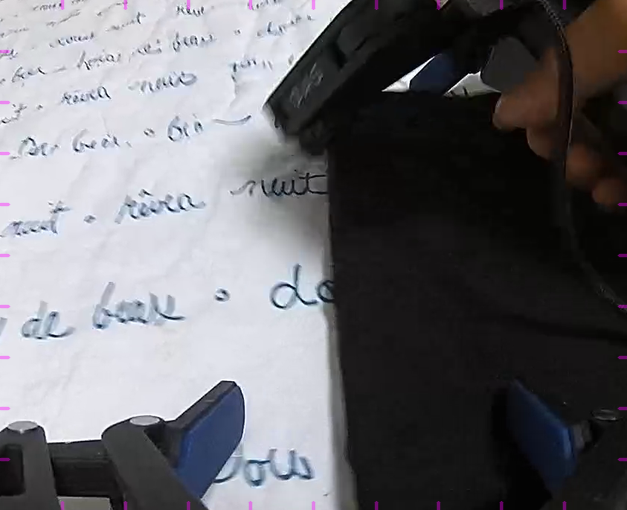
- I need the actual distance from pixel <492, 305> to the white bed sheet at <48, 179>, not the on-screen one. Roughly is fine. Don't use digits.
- two hundred forty millimetres
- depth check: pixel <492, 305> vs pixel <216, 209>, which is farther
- pixel <216, 209>
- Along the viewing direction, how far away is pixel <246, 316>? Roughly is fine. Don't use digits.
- one hundred ninety-nine millimetres
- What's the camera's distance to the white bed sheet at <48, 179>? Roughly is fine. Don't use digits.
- two hundred eighty-three millimetres
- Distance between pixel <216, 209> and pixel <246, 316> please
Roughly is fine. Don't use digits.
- sixty-six millimetres
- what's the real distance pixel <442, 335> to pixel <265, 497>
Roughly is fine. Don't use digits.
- seventy-two millimetres
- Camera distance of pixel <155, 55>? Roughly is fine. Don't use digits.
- three hundred eighty-seven millimetres
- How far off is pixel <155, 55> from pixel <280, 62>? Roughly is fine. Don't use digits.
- one hundred seven millimetres
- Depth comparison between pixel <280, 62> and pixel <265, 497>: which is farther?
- pixel <280, 62>
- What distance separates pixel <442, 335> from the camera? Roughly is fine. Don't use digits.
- one hundred sixty-six millimetres
